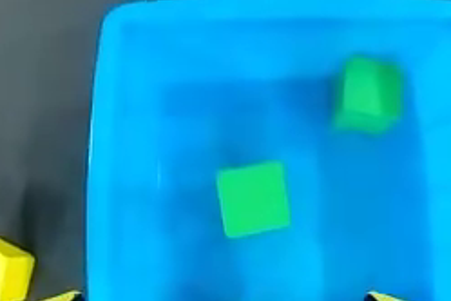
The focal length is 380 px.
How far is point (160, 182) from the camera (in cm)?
20.2
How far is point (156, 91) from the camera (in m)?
0.20
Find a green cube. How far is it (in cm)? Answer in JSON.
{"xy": [252, 191], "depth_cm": 17.0}
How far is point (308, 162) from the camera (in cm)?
20.1
